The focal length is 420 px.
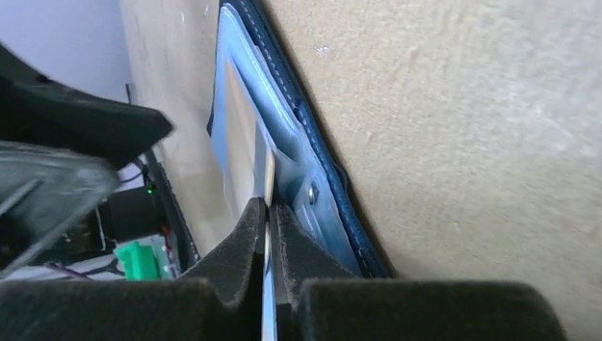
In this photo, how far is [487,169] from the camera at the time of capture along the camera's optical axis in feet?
0.230

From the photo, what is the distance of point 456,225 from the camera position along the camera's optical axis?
0.080m

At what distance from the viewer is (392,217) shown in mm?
97

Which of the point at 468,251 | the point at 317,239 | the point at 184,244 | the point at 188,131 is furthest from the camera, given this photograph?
the point at 184,244

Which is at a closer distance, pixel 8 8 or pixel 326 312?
pixel 326 312

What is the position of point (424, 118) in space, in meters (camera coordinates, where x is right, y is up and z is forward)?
(0.023, 0.010, 0.080)

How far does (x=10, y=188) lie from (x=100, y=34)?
54.3cm

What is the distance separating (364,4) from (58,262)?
1.462ft

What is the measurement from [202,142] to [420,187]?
0.202 meters

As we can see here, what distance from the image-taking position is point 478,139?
0.231ft

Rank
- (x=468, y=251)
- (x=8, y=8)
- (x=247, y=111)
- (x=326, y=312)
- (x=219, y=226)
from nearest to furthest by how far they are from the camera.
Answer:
(x=326, y=312)
(x=468, y=251)
(x=247, y=111)
(x=219, y=226)
(x=8, y=8)

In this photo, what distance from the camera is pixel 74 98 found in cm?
20.1

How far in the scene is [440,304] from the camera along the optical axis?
0.111 ft

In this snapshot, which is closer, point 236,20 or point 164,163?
point 236,20

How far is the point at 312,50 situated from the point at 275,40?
18mm

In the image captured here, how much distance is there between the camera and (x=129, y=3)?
46.3 centimetres

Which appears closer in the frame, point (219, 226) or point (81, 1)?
point (219, 226)

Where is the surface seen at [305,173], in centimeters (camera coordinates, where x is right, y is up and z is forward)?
(0.1, -0.1, 12.2)

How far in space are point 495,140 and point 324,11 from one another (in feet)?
0.182

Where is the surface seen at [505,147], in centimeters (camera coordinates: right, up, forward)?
(3.1, 0.4, 6.6)

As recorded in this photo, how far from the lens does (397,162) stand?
9.1 cm

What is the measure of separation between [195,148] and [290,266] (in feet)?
0.735

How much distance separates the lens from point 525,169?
6.4 cm
